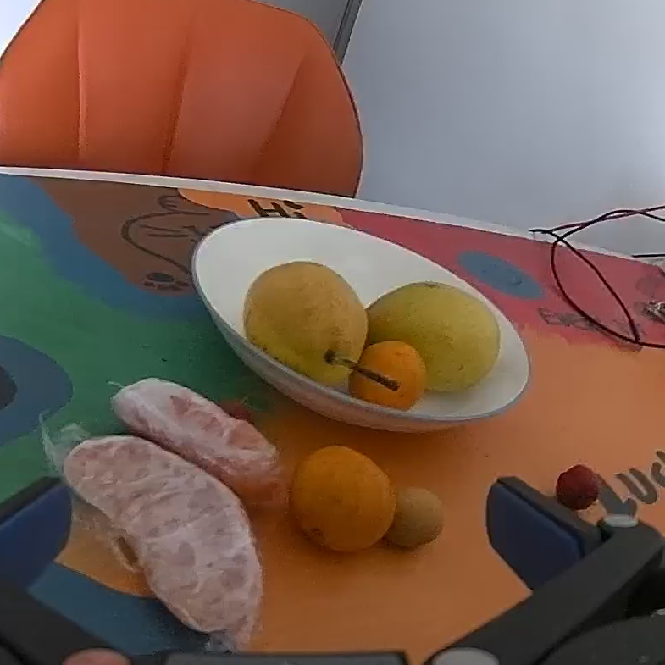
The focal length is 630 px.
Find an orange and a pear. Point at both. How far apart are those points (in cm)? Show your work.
Orange: at (342, 500), depth ≈ 23.1 cm
Pear: at (300, 313), depth ≈ 28.9 cm
Offset in the image plane ≈ 7.4 cm
Depth offset = 28.9 − 23.1 = 5.8 cm
Total distance = √(offset in the image plane² + depth offset²) = √(7.4² + 5.8²) = 9.4 cm
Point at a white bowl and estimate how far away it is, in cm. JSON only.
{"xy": [239, 252], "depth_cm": 38.4}
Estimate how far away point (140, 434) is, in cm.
25.2
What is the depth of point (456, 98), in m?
1.472
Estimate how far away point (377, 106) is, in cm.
178.1
